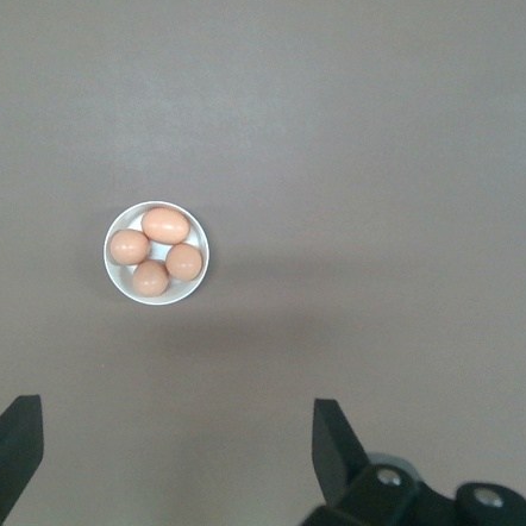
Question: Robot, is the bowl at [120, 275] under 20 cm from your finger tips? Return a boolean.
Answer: false

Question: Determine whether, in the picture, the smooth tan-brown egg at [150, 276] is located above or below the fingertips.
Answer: above

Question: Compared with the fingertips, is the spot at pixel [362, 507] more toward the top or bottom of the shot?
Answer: bottom

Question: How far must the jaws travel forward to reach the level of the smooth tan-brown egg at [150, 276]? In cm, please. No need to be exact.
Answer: roughly 36 cm

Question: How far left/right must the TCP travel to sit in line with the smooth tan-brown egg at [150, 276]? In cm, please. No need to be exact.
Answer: 6 cm to the left

